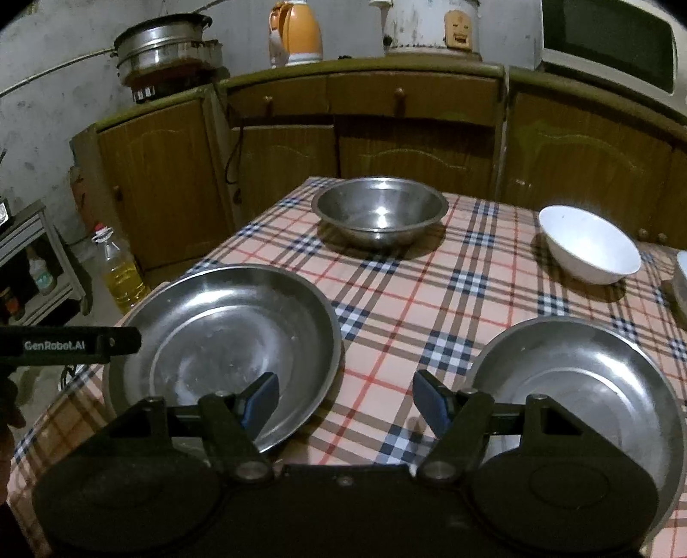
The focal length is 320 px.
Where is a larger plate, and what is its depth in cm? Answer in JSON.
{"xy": [220, 328], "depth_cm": 29.3}
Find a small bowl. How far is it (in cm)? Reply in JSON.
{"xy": [378, 212], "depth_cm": 43.4}
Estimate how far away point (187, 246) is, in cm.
102.7
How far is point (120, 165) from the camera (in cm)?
77.1
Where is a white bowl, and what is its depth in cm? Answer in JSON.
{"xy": [588, 247], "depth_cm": 34.2}
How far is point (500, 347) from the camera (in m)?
0.232
